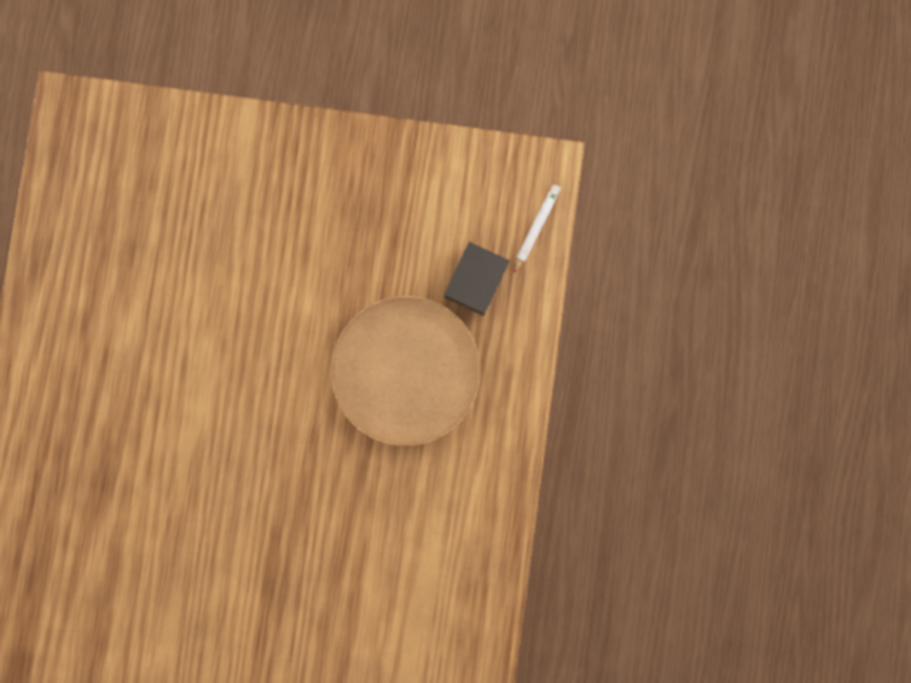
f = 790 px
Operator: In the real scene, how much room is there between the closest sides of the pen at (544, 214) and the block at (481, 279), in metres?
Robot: approximately 0.008m
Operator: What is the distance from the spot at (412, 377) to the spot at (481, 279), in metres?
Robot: approximately 0.141m
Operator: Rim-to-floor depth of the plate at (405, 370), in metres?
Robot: approximately 0.018m
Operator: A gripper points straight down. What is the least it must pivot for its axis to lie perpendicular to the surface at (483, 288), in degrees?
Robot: approximately 0 degrees
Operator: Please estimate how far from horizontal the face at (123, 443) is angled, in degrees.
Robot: approximately 0 degrees
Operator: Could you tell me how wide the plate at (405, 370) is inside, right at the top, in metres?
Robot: approximately 0.168m
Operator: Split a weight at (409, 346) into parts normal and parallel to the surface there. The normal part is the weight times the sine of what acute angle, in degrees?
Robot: approximately 90 degrees
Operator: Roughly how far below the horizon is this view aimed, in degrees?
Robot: approximately 87 degrees
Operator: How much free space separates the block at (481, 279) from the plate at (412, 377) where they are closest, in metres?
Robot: approximately 0.011m
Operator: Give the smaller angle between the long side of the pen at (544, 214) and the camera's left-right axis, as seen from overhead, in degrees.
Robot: approximately 63 degrees
